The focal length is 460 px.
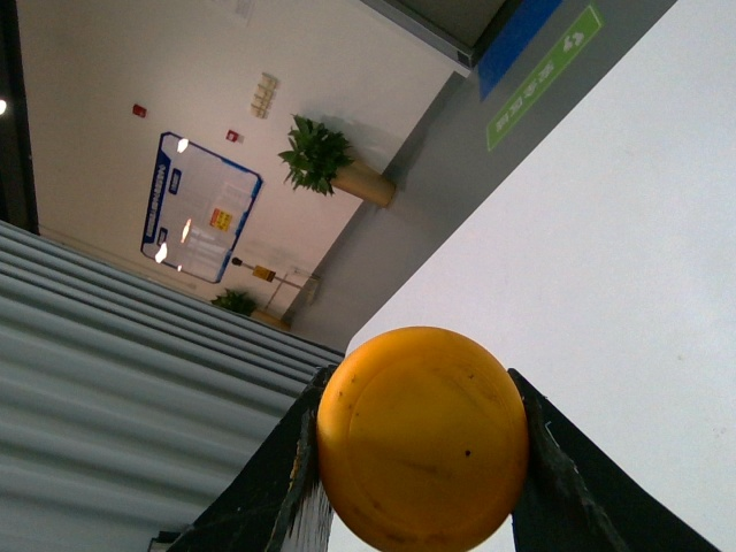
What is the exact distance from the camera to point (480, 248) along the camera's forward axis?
1.861ft

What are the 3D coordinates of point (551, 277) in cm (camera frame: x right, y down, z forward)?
(16.9, -0.4, 42.3)

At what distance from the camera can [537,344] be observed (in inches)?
15.98

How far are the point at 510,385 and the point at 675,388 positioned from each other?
0.253 m

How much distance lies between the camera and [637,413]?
29.2 cm

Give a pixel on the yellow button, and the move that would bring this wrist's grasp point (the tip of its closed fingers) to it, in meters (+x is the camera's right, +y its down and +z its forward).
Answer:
(422, 450), offset (0.001, 0.005, -0.025)

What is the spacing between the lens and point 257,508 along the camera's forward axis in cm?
6.1

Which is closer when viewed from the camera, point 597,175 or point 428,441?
point 428,441

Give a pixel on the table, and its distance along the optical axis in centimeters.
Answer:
(644, 230), 34.3 centimeters

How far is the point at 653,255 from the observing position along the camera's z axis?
12.81 inches

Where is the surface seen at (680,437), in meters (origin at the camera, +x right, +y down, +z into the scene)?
(0.180, 0.090, 0.262)

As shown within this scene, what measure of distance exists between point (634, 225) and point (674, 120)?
0.089 m

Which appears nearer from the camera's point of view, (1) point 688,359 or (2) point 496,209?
(1) point 688,359

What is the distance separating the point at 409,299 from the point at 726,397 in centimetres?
48.4

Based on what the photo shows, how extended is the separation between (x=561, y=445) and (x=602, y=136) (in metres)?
0.436

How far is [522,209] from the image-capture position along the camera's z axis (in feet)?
1.681

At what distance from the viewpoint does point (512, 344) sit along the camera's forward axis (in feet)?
1.438

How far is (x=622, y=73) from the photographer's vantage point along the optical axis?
1.435 ft

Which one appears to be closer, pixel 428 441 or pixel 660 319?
pixel 428 441
